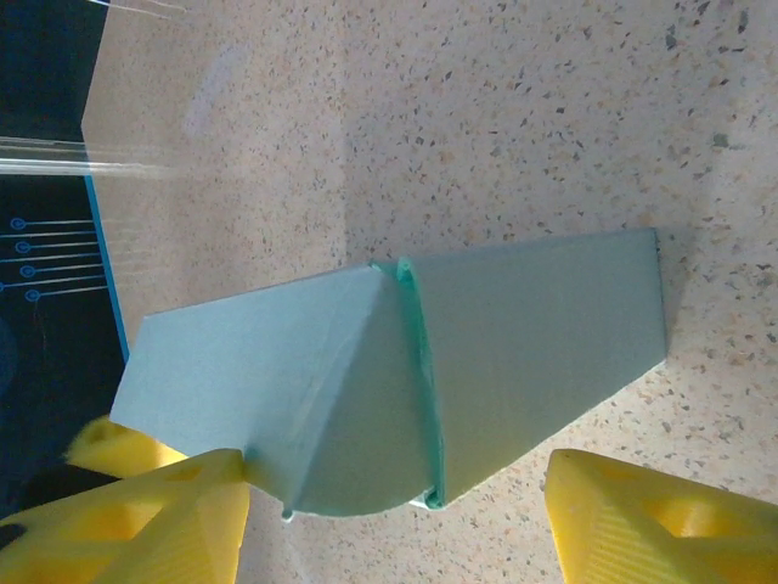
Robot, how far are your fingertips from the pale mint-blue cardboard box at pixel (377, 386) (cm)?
2.6 centimetres
